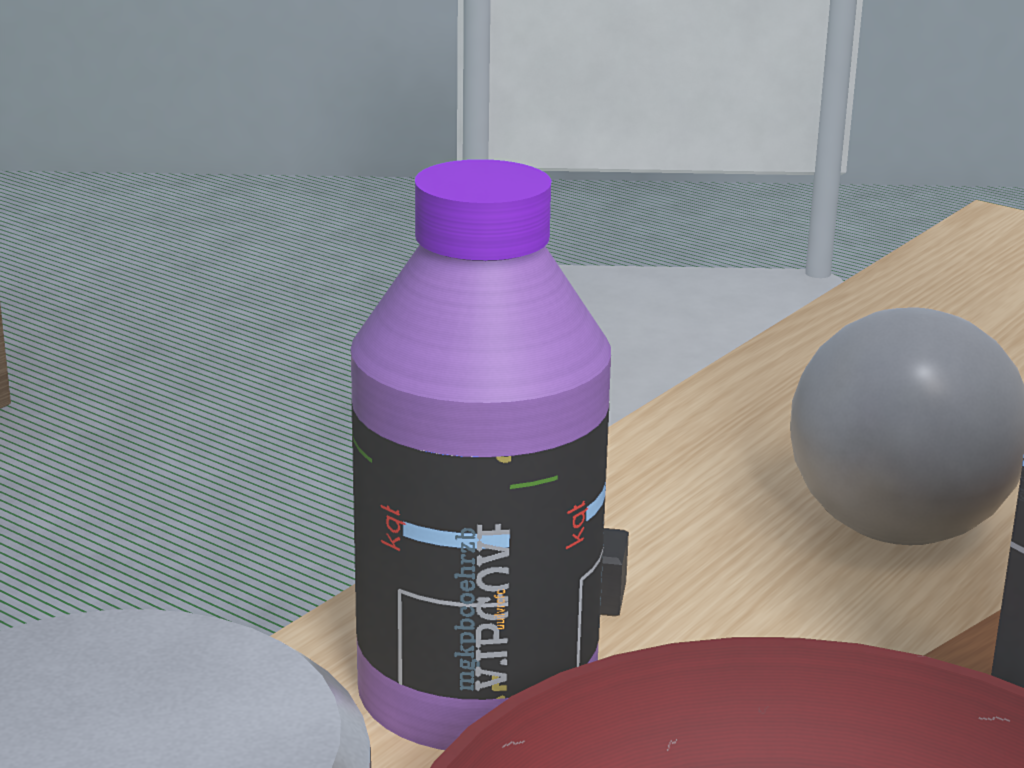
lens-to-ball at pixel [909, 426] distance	490 mm.
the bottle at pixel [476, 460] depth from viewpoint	403 mm.
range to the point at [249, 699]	262 mm.
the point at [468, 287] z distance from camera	401 mm.
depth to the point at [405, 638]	428 mm.
